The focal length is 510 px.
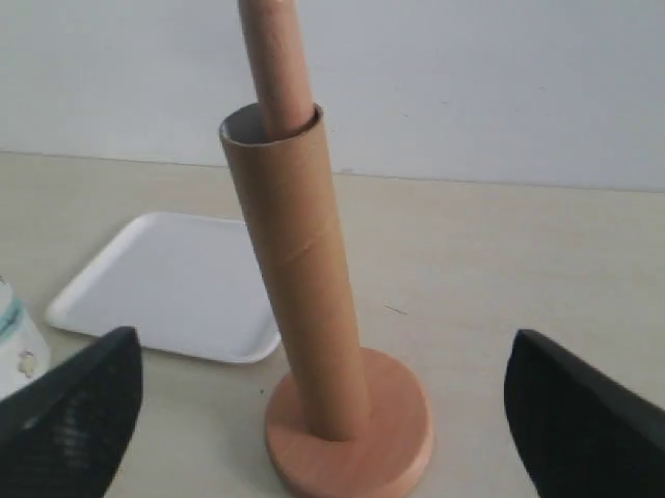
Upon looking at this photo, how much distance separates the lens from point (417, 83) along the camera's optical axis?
0.598m

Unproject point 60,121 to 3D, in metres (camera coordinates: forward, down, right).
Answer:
(0.824, -0.170, -0.431)

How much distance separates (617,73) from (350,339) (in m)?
0.415

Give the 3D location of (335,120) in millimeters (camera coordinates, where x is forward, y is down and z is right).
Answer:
(664, -140, 5)

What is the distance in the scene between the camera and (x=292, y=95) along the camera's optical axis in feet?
0.760

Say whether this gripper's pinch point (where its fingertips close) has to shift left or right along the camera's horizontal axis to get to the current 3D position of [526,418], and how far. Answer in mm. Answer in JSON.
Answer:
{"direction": "right", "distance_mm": 42}

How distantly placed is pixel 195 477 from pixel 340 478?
115mm

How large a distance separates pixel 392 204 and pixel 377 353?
0.814 feet

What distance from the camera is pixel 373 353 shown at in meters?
0.435

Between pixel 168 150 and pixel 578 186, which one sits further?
pixel 168 150

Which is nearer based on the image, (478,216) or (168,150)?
(478,216)

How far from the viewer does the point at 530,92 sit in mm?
565

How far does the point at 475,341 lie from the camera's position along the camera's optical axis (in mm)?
454

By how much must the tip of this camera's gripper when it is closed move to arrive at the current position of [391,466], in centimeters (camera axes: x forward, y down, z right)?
(23.4, 13.2, 4.2)

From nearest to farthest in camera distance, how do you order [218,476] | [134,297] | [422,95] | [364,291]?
1. [218,476]
2. [364,291]
3. [134,297]
4. [422,95]

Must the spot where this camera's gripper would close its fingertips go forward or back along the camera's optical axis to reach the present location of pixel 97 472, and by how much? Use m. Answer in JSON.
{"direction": "back", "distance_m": 0.022}

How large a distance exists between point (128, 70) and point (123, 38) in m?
0.044

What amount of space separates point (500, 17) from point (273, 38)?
39.1 cm

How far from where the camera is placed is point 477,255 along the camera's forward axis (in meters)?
0.543

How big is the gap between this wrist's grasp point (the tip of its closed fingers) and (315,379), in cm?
22.2

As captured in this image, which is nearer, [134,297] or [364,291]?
[364,291]

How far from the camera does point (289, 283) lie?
0.923ft

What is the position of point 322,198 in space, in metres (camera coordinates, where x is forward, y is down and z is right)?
(0.256, -0.015, -0.004)

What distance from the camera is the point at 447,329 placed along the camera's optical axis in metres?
0.469

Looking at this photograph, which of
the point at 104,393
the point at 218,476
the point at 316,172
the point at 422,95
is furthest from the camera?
the point at 422,95

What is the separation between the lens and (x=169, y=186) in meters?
0.747
